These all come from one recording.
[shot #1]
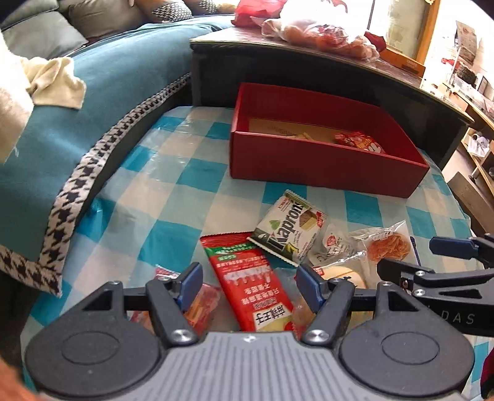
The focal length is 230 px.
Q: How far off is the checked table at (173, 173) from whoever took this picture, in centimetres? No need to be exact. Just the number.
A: 29
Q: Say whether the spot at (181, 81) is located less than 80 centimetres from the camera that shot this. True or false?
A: true
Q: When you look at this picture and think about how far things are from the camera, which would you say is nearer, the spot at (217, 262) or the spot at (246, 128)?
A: spot at (217, 262)
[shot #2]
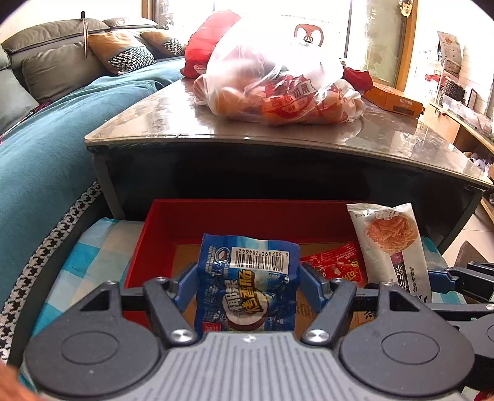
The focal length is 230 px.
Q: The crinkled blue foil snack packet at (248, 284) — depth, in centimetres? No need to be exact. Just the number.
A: 13
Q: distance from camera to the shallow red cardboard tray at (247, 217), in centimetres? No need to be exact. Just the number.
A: 28
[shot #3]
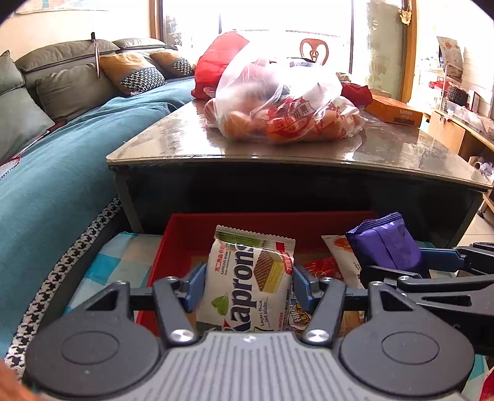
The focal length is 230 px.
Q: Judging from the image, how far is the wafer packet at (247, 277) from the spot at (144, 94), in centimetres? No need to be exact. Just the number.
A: 102
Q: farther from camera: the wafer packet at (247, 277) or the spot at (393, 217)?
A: spot at (393, 217)
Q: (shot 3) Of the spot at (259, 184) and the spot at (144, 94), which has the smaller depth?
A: spot at (259, 184)
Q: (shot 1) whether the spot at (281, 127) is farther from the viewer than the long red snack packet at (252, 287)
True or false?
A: true
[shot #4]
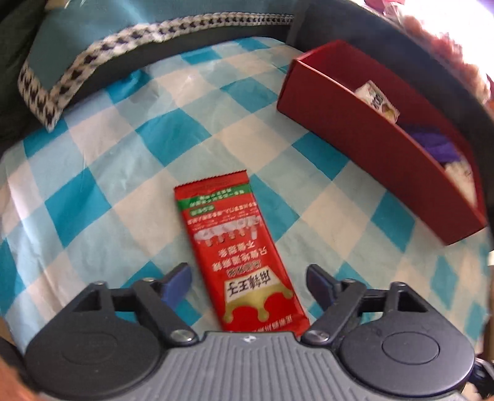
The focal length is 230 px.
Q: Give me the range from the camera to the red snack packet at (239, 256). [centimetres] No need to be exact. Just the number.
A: 15
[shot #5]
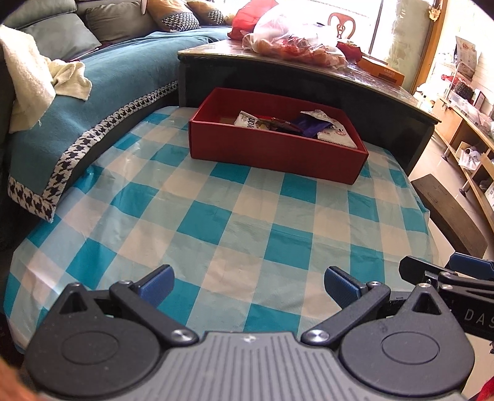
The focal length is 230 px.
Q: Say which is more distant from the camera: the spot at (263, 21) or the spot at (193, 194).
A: spot at (263, 21)
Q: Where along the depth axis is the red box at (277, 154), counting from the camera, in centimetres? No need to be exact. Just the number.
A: 35
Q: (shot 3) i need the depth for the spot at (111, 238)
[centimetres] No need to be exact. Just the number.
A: 36
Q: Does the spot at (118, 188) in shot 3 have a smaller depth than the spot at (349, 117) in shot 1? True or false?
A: true
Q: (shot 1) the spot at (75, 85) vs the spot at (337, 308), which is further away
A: spot at (75, 85)
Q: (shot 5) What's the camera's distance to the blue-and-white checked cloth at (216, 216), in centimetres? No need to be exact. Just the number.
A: 30
